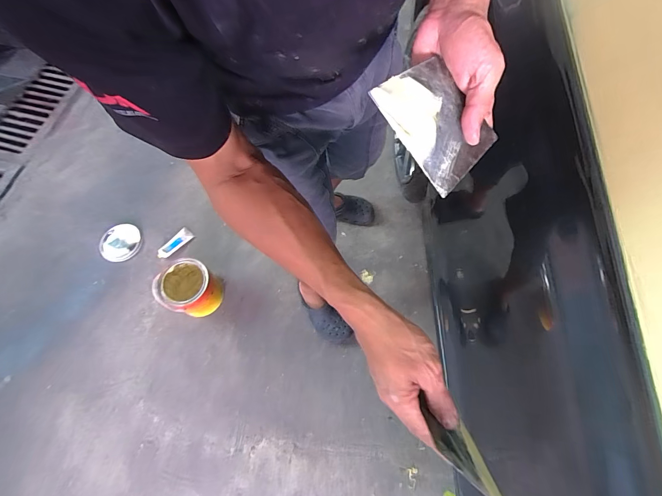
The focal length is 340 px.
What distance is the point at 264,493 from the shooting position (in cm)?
97.3

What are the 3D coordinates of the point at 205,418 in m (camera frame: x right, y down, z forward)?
(-0.387, 0.527, 1.051)

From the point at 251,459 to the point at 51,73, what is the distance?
7.282 feet

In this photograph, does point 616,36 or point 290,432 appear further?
point 290,432

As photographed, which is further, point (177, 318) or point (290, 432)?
point (177, 318)

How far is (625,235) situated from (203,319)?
117.4 cm

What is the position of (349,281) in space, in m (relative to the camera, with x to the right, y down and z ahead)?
(0.019, 0.035, 0.353)

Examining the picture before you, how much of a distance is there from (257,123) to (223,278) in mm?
827

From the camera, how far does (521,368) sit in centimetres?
67.4

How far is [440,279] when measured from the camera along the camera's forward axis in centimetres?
82.1

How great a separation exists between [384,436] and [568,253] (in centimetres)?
83.5

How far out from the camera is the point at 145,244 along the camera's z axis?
1.29 meters

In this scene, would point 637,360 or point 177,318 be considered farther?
point 177,318

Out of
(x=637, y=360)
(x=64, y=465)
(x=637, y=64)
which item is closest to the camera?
(x=637, y=360)

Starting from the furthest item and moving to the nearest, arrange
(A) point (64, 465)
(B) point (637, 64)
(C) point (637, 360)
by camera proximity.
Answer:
1. (A) point (64, 465)
2. (B) point (637, 64)
3. (C) point (637, 360)

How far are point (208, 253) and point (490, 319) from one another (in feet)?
3.17

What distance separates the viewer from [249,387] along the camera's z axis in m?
1.08

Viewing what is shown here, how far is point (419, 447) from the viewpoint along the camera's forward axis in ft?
3.32

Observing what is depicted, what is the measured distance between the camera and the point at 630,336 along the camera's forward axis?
1.060 feet

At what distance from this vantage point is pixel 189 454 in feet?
3.32

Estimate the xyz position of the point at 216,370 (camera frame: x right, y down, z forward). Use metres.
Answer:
(-0.374, 0.400, 1.112)

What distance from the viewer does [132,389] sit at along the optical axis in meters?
1.08

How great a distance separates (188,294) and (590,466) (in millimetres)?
1156
